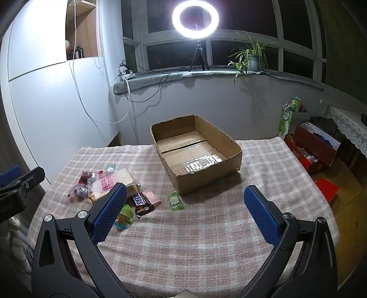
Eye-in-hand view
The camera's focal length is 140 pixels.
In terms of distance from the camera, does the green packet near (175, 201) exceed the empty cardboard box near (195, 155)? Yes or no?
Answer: no
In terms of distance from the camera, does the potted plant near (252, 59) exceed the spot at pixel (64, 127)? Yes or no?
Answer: yes
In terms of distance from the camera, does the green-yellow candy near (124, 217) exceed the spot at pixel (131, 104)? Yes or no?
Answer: no
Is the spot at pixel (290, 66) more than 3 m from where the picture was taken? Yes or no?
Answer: no
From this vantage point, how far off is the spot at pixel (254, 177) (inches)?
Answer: 12.1 in from the camera.
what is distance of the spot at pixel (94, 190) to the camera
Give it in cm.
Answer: About 24.0 cm from the camera.
